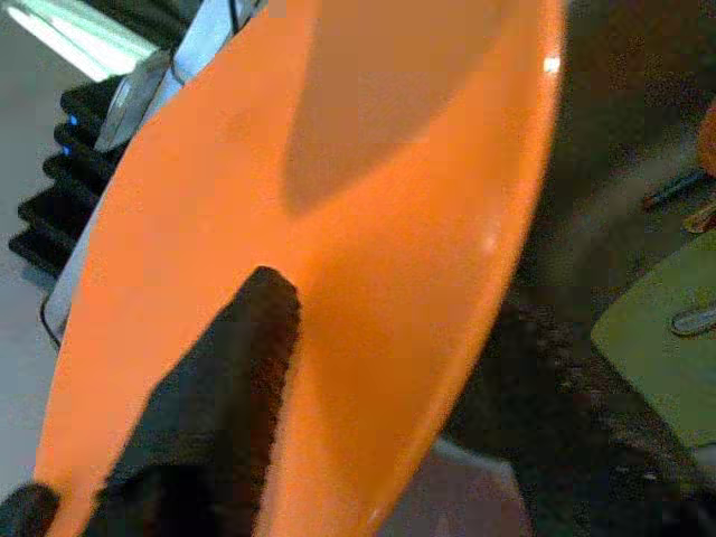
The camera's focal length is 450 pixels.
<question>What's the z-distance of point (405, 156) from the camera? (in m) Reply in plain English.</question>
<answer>Point (405, 156) is at a depth of 0.101 m.</answer>
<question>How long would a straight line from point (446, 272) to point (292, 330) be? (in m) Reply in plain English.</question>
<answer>Straight-line distance, point (446, 272) to point (292, 330): 0.037 m.</answer>
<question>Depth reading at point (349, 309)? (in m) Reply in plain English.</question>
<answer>Point (349, 309) sits 0.095 m from the camera.</answer>
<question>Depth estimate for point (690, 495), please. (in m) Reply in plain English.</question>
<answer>Point (690, 495) is at a depth of 0.052 m.</answer>
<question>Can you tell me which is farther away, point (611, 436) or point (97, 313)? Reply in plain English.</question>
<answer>Measured from the camera, the farther of point (611, 436) and point (97, 313) is point (97, 313).</answer>
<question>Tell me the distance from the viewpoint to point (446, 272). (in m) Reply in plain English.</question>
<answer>The distance between the lens and point (446, 272) is 0.076 m.</answer>
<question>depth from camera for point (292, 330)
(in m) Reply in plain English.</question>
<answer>From the lens, point (292, 330) is about 0.095 m away.</answer>
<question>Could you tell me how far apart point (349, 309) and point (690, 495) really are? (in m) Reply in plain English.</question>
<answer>The 3D distance between point (349, 309) and point (690, 495) comes to 0.062 m.</answer>
